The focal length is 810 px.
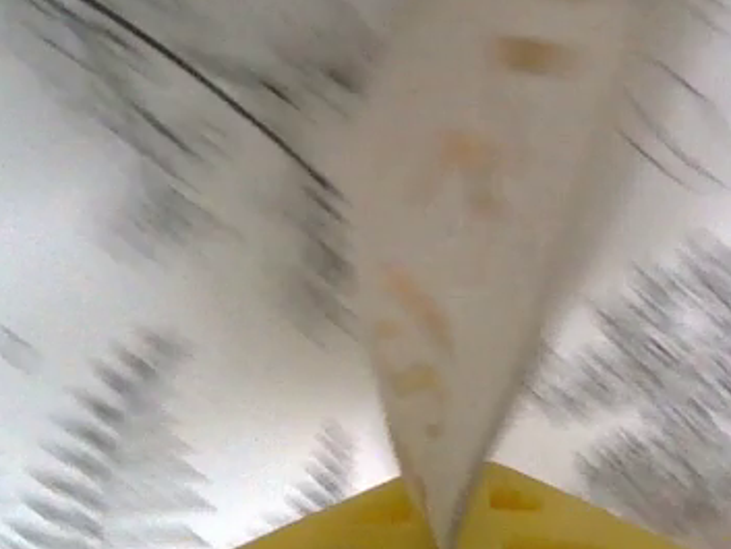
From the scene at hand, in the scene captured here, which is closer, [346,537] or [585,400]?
[346,537]

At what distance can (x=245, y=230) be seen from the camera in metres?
0.078

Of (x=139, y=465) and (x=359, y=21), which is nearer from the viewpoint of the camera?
(x=359, y=21)

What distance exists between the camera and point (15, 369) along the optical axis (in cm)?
8.6

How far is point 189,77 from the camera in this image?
65 mm

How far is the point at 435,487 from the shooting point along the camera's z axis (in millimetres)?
86

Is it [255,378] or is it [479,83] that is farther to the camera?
[255,378]

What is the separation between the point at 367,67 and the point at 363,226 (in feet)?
0.060

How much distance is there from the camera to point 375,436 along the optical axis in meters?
0.108

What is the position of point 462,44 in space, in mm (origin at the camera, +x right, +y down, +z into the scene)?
(8, -20, 67)

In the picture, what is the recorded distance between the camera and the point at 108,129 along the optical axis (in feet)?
0.221

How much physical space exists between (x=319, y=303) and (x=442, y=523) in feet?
0.084

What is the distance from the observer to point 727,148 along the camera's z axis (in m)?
0.083

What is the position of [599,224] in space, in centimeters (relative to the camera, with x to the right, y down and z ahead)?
(2.6, -0.6, 8.7)

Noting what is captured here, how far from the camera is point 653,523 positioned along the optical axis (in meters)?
0.148

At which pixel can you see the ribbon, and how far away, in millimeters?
(477,189), 79 millimeters

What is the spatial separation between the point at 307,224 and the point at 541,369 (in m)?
0.042
